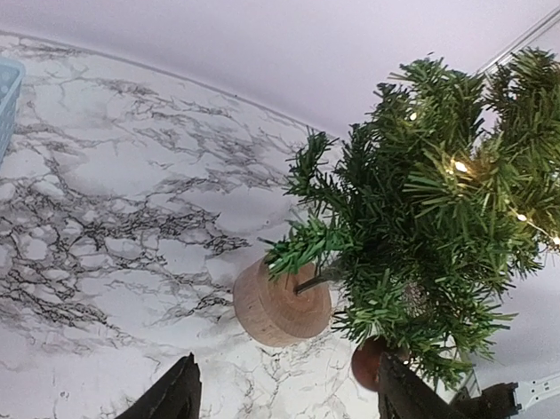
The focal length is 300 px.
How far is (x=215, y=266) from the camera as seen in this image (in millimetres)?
334

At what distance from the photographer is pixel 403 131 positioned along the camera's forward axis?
176 mm

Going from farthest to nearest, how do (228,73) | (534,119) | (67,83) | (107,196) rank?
(228,73)
(67,83)
(107,196)
(534,119)

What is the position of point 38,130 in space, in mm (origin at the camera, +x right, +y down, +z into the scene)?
(-278, -93, 261)

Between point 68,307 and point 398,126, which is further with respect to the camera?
point 68,307

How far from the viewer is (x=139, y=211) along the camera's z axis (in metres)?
0.306

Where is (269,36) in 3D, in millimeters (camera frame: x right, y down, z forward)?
(-20, -325, 501)

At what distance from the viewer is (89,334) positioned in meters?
0.207

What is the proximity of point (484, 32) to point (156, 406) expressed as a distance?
0.934 metres

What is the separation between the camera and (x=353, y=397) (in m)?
0.347

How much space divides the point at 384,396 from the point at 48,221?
30.1 centimetres

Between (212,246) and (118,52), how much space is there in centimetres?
38.5

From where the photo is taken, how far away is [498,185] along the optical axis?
13.5cm

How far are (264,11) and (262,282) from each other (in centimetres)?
45.1

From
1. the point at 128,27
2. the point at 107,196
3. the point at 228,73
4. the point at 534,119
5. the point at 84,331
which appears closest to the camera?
the point at 534,119

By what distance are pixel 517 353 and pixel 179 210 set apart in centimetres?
87.2

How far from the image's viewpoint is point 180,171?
37.4 centimetres

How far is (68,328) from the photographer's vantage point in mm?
197

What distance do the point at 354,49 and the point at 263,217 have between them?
426 mm

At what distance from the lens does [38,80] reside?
28.5 cm

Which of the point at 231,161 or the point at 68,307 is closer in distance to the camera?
the point at 68,307

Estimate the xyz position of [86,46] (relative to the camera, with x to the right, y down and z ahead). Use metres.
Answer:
(-0.326, -0.276, 0.383)

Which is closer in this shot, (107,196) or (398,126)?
(398,126)
